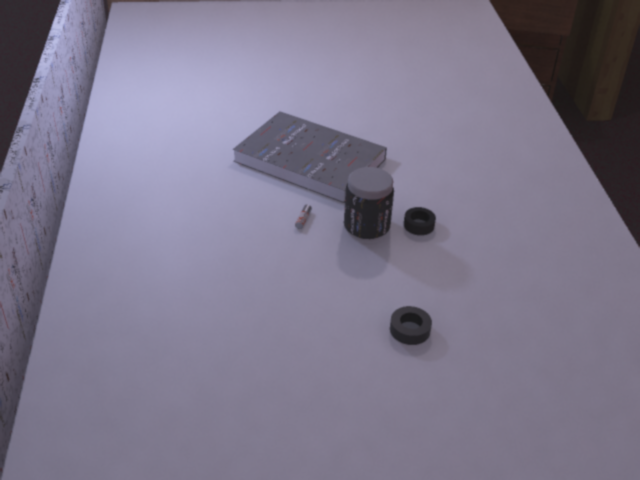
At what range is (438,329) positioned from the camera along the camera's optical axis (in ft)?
3.826

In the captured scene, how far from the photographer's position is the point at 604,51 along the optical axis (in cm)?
263.4

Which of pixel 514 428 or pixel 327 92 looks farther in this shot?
pixel 327 92

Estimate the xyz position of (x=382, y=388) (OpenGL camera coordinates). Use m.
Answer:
(0.082, -0.195, -1.080)

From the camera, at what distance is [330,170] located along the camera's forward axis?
141.4 cm

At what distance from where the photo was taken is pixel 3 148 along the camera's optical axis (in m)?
2.567

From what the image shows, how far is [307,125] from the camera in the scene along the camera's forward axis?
5.000 feet

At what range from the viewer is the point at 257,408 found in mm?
1049

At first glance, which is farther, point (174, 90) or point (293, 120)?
point (174, 90)

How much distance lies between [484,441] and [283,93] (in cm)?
89.1

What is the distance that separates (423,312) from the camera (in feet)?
3.821

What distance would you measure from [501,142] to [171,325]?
29.19 inches

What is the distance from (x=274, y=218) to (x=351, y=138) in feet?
0.807

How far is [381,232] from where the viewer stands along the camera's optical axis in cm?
130.8

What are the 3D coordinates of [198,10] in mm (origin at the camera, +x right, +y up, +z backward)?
(-289, 547, -1955)

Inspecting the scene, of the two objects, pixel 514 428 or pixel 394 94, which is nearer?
pixel 514 428

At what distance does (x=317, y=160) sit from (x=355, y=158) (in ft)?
0.222

